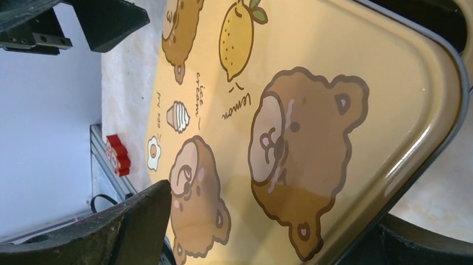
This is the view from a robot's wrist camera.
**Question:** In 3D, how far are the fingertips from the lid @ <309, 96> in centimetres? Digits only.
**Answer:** 7.5

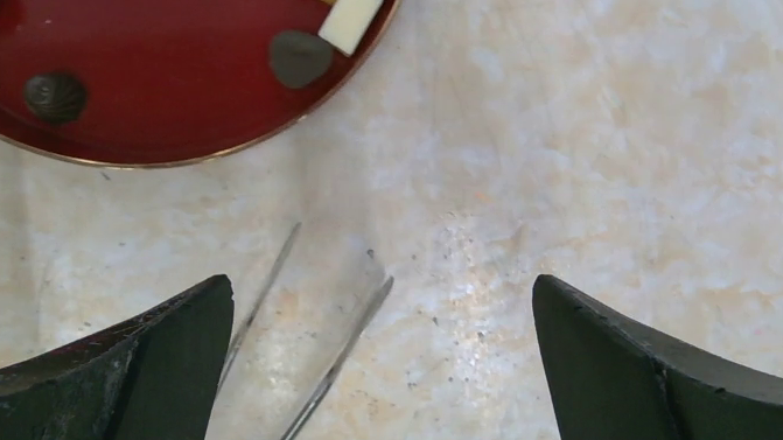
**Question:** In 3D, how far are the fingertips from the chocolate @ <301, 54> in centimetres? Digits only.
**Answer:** 17.2

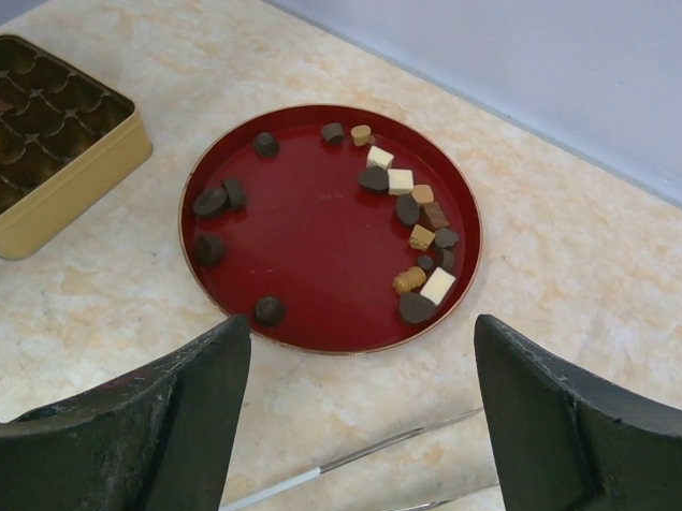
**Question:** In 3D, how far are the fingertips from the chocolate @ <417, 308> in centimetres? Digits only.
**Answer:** 28.9

